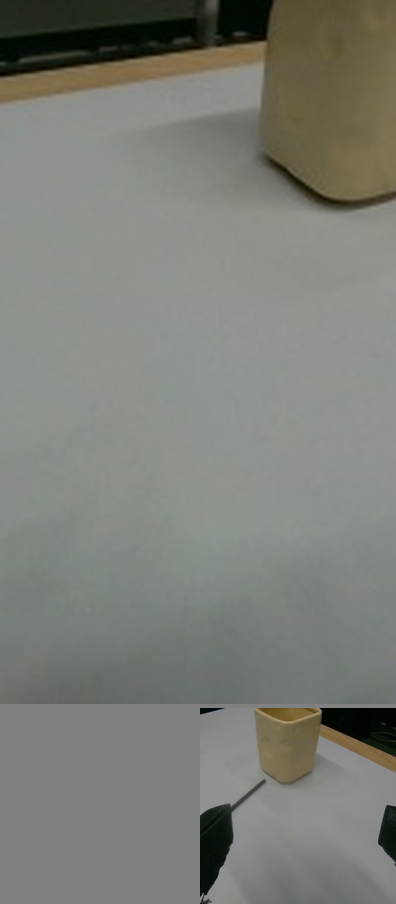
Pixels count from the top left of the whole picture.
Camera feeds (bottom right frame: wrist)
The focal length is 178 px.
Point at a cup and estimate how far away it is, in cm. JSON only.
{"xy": [286, 742], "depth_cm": 24.8}
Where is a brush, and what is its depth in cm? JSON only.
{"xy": [247, 794], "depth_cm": 29.2}
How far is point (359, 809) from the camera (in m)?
0.278
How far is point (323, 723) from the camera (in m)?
1.461
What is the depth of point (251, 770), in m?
0.338
